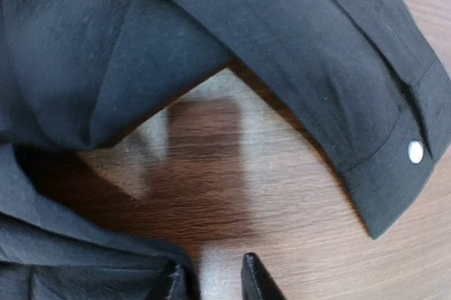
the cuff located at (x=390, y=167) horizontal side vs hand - Right
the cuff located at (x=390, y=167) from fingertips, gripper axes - Right 9.6 cm, up 2.0 cm, forward 3.6 cm
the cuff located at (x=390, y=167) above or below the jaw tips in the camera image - Above
